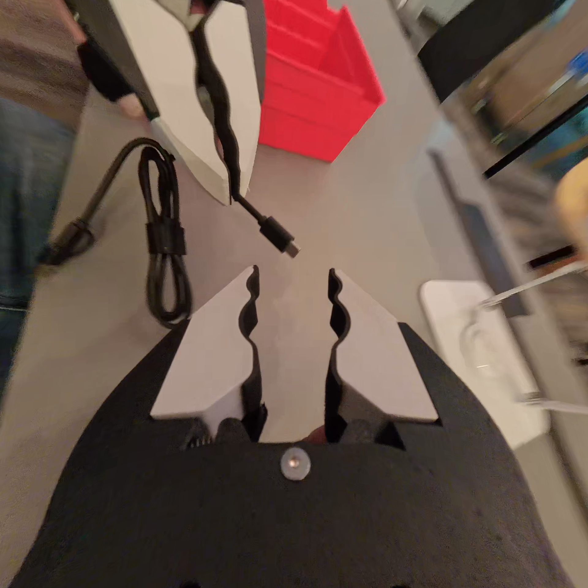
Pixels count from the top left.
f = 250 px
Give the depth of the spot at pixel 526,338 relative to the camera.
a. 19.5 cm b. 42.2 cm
b
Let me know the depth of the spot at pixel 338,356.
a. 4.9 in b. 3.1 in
b
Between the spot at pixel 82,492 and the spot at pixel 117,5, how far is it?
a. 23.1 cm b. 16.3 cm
b
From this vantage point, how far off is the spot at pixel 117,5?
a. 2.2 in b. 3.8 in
b
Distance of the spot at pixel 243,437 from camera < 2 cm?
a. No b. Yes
a
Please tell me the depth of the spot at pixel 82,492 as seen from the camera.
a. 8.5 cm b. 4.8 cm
b
